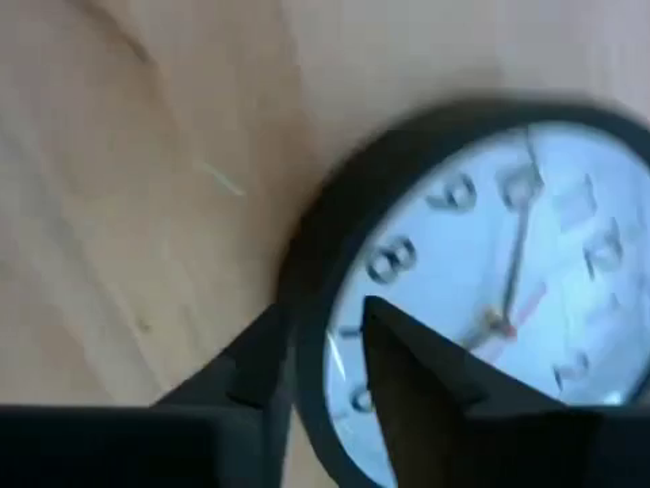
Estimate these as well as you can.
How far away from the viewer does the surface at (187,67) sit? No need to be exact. The depth is 17 cm.
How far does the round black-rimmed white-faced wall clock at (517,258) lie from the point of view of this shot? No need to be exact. It's roughly 20 cm from the lens.
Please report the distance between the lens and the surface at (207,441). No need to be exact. It's about 4 cm away.
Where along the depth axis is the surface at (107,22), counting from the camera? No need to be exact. Estimated at 15 cm.
